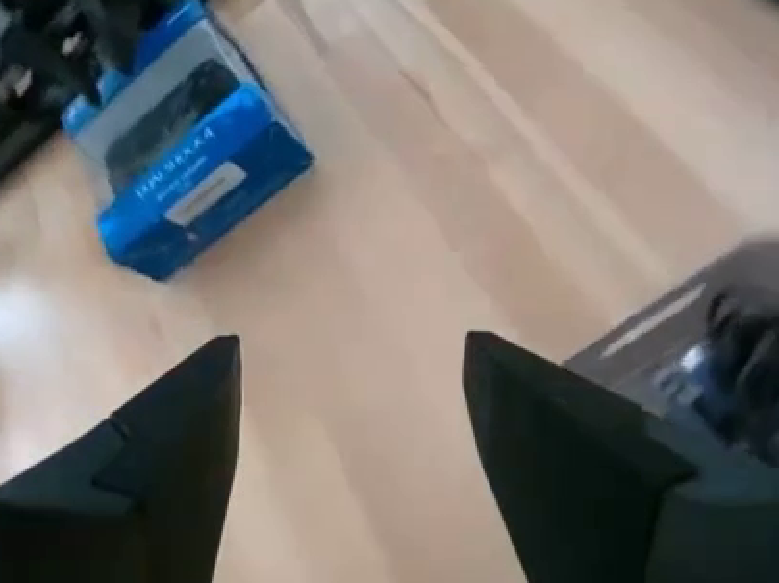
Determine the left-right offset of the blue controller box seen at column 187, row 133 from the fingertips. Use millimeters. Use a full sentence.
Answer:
Compared with the fingertips, the blue controller box seen at column 187, row 133 sits off to the side by 104mm left.
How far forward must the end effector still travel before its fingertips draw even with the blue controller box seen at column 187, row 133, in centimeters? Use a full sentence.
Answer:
The fingertips would draw even with the blue controller box seen at column 187, row 133 after a forward move of 39.9cm.
